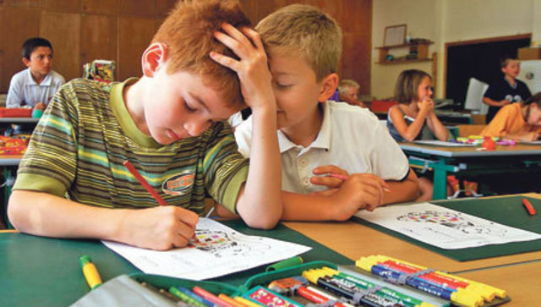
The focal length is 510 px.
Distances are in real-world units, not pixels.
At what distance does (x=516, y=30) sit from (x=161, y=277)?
23.4 feet

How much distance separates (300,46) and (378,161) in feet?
1.57

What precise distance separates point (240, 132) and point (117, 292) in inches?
37.8

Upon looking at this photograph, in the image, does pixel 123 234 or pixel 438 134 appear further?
pixel 438 134

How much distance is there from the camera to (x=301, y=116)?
1.21 meters

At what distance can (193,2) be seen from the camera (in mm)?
1009

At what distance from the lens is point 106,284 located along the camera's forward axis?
52cm

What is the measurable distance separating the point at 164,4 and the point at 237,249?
22.0ft

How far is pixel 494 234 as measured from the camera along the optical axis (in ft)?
3.29

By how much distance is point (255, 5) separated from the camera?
7488mm

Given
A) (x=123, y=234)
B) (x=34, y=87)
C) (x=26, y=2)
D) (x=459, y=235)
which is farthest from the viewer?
(x=26, y=2)

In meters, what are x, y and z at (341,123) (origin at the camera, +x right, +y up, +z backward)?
(0.20, 0.09, -1.45)

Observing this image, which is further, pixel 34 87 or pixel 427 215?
pixel 34 87

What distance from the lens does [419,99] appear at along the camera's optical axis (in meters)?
4.05

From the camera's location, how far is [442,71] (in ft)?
25.0

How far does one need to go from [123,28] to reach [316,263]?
669 centimetres

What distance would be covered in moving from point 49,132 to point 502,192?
3255 millimetres

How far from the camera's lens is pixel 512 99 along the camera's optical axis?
241 inches

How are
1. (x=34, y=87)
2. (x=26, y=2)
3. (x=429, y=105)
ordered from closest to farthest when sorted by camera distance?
(x=429, y=105), (x=34, y=87), (x=26, y=2)

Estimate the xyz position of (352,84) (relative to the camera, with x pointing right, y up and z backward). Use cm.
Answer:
(109, 91, -676)

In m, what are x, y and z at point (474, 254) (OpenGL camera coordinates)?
(0.35, -0.17, -0.87)

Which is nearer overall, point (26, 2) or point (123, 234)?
point (123, 234)

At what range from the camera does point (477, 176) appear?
354 centimetres
